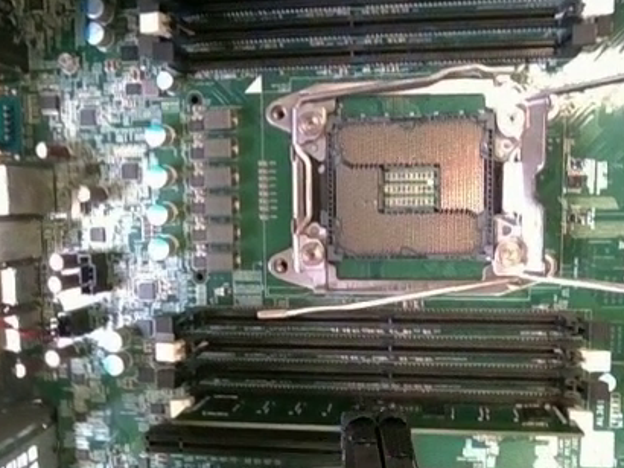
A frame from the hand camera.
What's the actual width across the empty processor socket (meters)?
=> 0.057 meters, roughly.
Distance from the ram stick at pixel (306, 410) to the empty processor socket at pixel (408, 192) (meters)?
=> Just about 0.085 meters.
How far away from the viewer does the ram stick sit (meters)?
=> Close to 0.212 meters.
